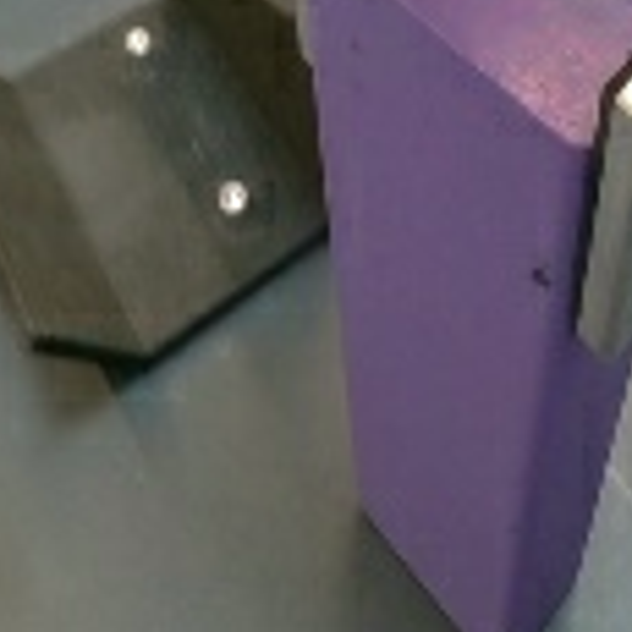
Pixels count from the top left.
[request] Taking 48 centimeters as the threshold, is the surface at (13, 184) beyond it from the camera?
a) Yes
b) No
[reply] b
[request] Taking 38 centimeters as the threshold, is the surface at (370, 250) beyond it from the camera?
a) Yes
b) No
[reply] b
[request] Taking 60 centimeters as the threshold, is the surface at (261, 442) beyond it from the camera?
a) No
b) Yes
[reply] a
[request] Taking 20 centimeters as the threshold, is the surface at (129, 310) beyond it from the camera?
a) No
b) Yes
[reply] b
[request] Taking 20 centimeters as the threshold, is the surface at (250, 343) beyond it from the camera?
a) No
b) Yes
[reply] b
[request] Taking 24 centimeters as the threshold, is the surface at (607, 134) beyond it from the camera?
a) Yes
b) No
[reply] b
